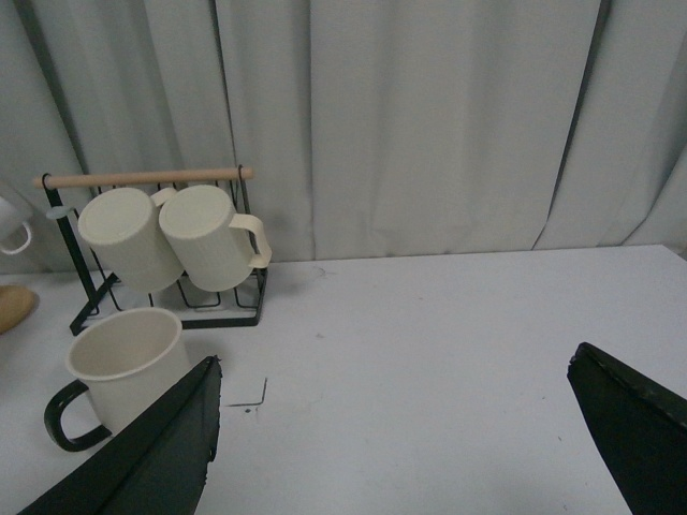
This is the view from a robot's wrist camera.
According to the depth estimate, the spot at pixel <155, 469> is 0.071 m from the camera.
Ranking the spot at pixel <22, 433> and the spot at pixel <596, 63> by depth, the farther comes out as the spot at pixel <596, 63>.
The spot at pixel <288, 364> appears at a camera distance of 0.469 m.
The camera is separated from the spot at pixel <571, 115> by 0.526 m.
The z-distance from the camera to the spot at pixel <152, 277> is 0.469 m.
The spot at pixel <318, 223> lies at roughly 0.616 m from the camera.
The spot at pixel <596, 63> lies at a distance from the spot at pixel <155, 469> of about 0.599 m.
